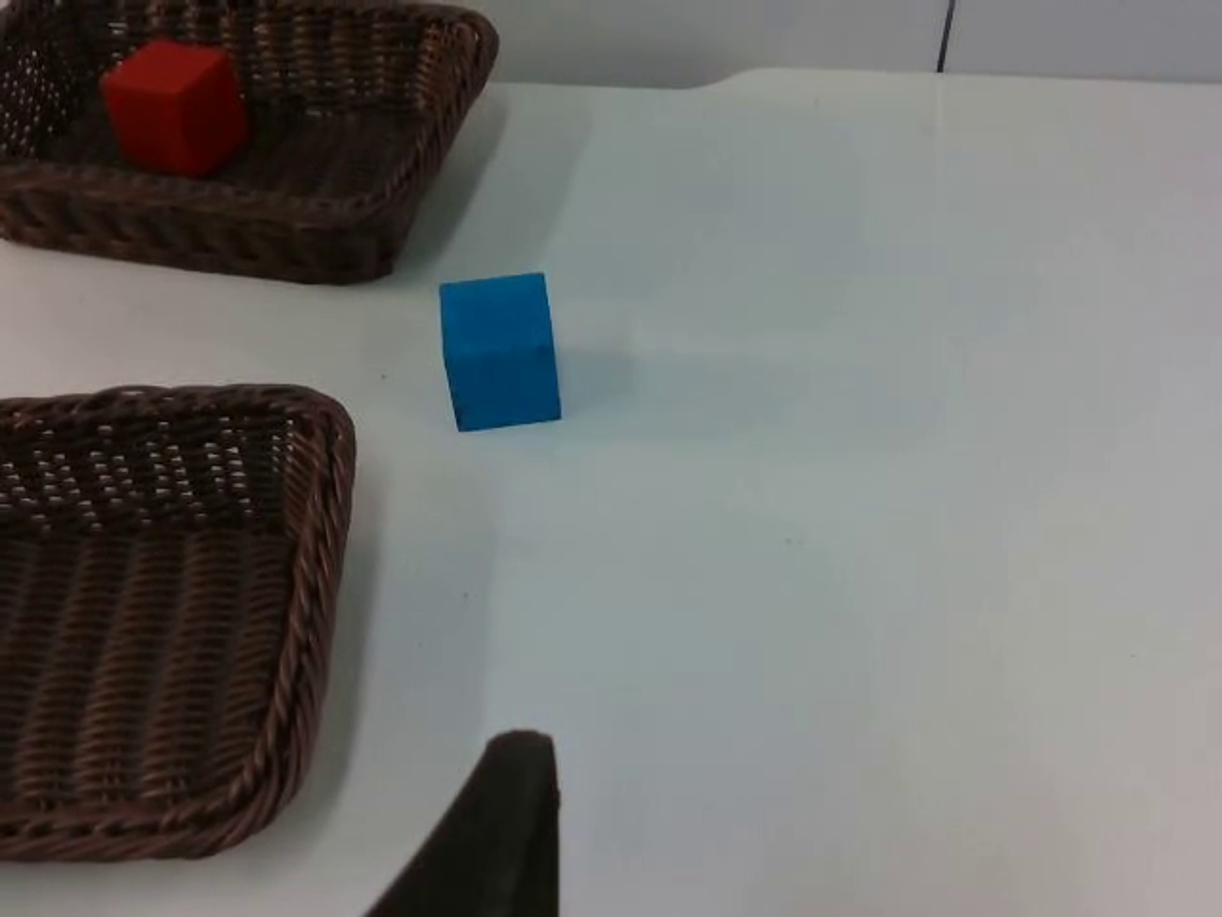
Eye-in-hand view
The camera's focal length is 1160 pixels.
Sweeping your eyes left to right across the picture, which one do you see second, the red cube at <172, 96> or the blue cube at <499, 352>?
the blue cube

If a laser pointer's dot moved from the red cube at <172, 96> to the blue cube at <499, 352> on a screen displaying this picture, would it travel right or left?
right

